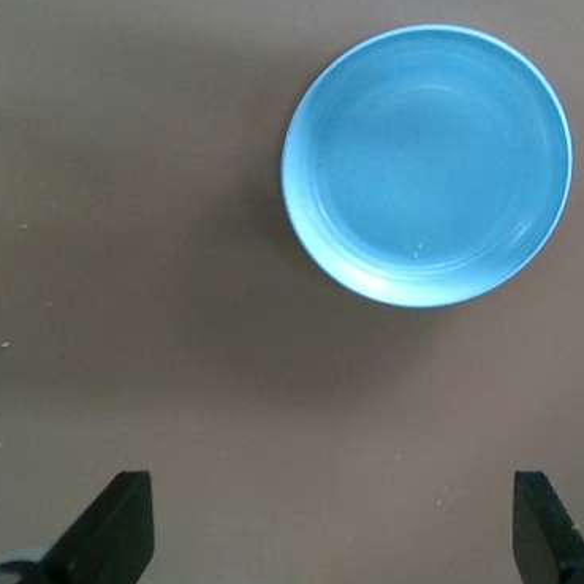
1. Could you tell me how far to the left or right the blue plate at 426,165 is from the fingers?
[A] right: 0.047m
[B] left: 0.047m
A
2. 0.23m forward along the gripper axis — would that still leave it short of the blue plate at 426,165?
[A] No
[B] Yes
B
